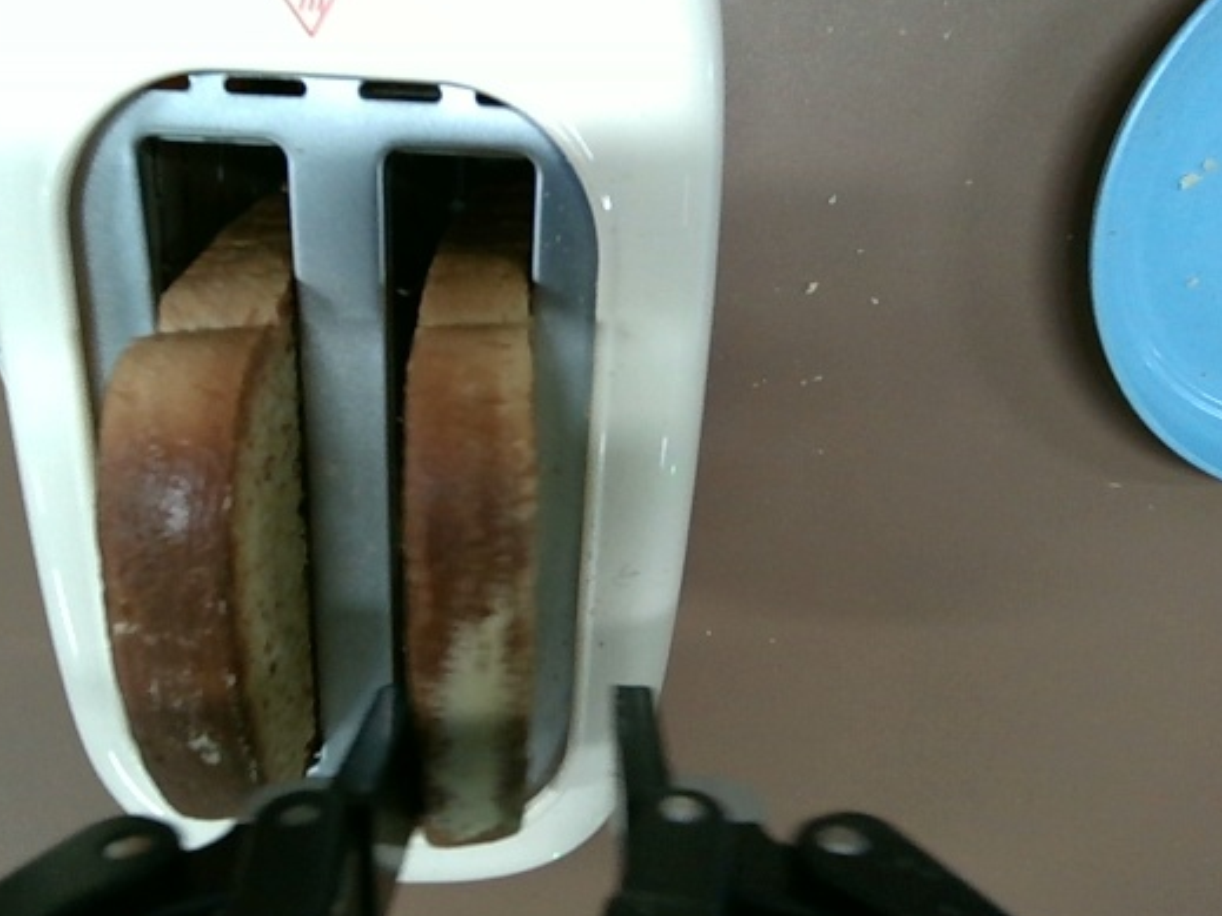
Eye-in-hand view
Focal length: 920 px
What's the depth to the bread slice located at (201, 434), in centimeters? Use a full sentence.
Along the camera's viewing axis, the bread slice located at (201, 434) is 13.4 centimeters out.
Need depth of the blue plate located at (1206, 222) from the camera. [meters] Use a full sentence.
The blue plate located at (1206, 222) lies at roughly 0.297 meters from the camera.
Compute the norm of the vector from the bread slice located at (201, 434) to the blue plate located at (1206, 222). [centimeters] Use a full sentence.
As the crow flies, the bread slice located at (201, 434) to the blue plate located at (1206, 222) is 31.6 centimeters.
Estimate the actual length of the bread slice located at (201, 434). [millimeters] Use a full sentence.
A ruler laid along the bread slice located at (201, 434) would read about 93 millimeters.
